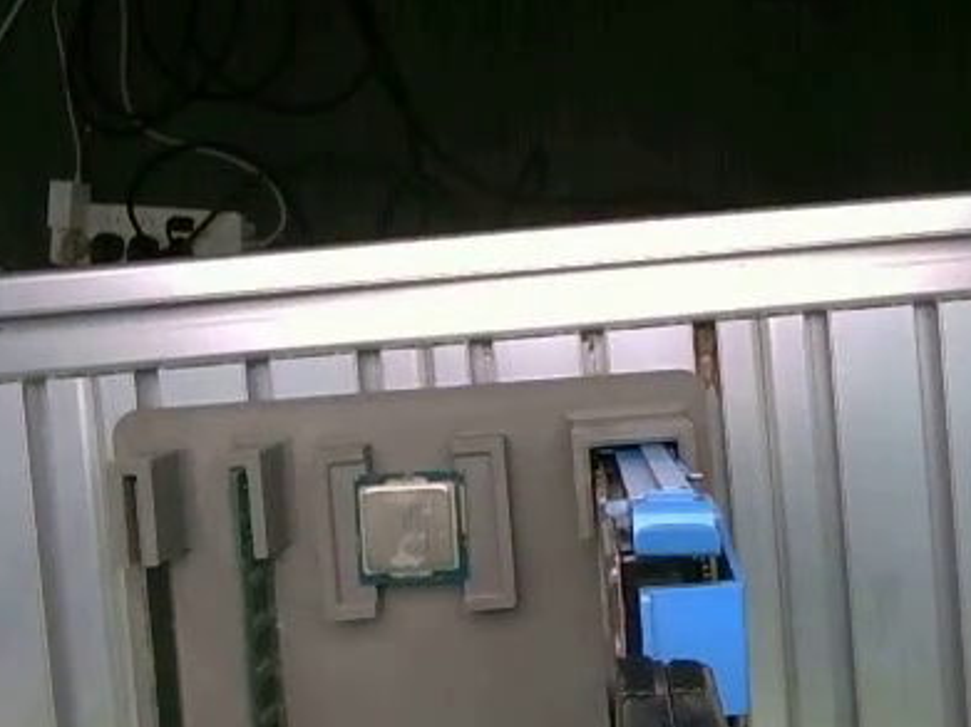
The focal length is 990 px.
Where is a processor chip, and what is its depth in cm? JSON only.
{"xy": [410, 514], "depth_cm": 33.0}
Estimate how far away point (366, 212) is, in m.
1.17
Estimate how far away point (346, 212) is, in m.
1.17
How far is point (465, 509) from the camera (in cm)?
33.4
